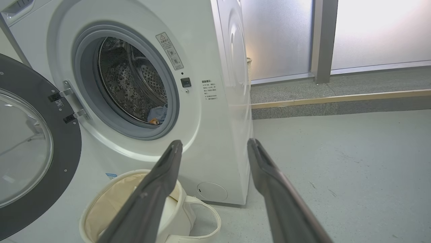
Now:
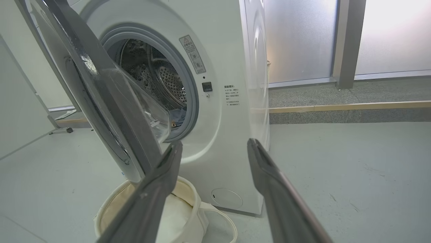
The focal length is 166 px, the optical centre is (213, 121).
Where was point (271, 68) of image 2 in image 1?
[253, 65]
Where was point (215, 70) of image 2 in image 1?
[192, 65]
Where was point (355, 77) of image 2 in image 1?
[331, 72]
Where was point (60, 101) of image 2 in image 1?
hidden
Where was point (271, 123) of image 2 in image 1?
[254, 118]
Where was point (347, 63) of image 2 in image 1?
[323, 58]
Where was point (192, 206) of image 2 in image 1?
[176, 200]
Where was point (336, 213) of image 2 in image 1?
[315, 198]
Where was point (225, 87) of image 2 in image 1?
[202, 82]
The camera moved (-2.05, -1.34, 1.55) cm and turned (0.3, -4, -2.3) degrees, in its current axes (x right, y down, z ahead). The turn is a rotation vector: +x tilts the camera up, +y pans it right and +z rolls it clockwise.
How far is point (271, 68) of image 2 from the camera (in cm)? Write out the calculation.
Same point in image 1: (253, 65)
Lens distortion: small
Without the rotation = (253, 65) rotated by (-0.3, 4, 2.3) degrees = (268, 67)
Parallax in x = 268 − 271 = -3 px, too small to triangulate
Depth ≈ 127.9 cm
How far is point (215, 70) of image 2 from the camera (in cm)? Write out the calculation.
Same point in image 1: (192, 65)
Lens distortion: small
Without the rotation = (192, 65) rotated by (-0.3, 4, 2.3) degrees = (206, 66)
Parallax in x = 206 − 215 = -9 px, too small to triangulate
Depth ≈ 36.3 cm
